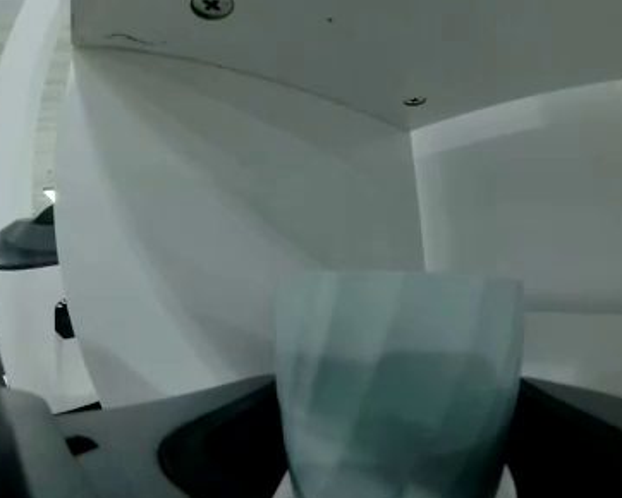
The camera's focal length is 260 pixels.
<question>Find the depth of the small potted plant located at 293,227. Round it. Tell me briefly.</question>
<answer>This photo doesn't show any small potted plant.</answer>
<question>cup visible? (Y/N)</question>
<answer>Y</answer>
